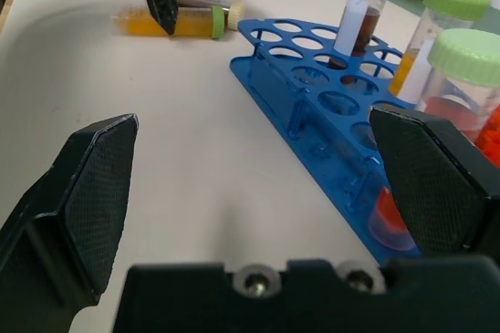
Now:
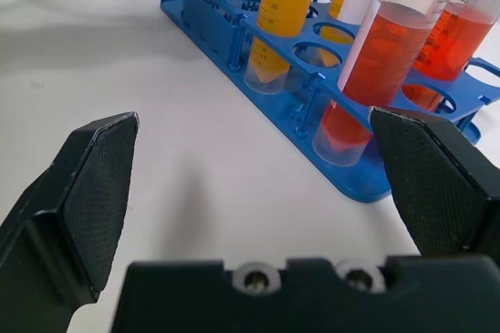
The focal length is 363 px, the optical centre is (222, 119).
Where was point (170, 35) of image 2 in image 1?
[235, 94]
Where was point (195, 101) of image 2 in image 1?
[253, 164]
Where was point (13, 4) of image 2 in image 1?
[102, 57]
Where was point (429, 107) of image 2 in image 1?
hidden
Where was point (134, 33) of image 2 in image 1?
[203, 91]
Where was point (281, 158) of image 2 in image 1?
[330, 231]
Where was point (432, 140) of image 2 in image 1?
on the gripper
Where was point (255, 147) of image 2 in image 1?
[306, 216]
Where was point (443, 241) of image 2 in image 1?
on the gripper
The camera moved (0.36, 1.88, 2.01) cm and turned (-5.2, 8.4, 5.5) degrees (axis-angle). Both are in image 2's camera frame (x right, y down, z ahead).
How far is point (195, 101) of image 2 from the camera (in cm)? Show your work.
Same point in image 1: (253, 164)
Lens distortion: small
Corrected for the turn = (253, 164) rotated by (5.2, -8.4, -5.5) degrees = (202, 130)
Parallax in y = 130 - 101 = 29 px
Pixels from centre = 130 - 119 = 11 px
Depth = (focal length × move down - pixels from centre × move ahead) / parallax = (363 × 1.88 - 11 × 2.01) / 29 = (682.44 - 22.11) / 29 = 660.33 / 29 = 22.8 cm
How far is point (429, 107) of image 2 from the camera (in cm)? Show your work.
Same point in image 1: hidden, so can't triangulate
Depth ≈ 19.9 cm
